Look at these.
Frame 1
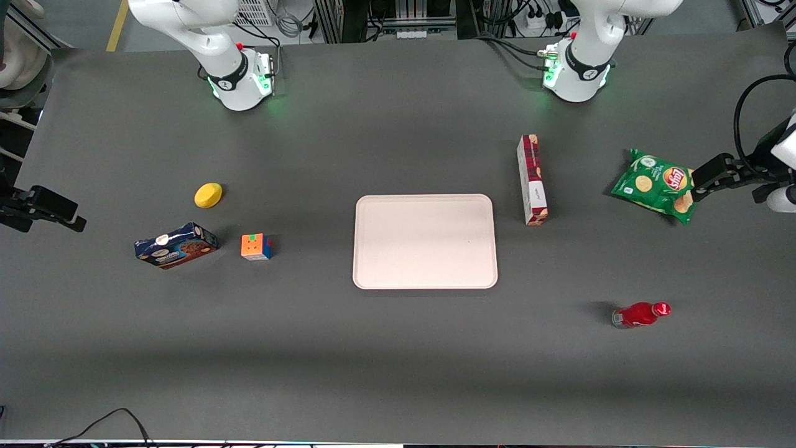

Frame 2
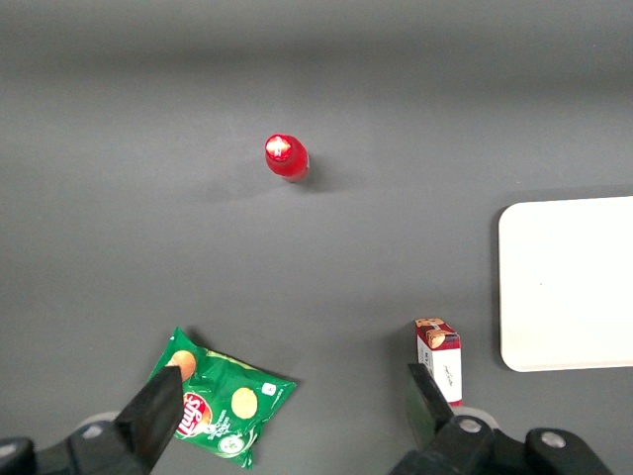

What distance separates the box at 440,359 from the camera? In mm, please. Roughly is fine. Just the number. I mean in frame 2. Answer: 522
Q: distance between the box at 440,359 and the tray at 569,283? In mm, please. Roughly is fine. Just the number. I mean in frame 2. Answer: 254
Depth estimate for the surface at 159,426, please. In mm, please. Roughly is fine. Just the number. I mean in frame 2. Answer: 127
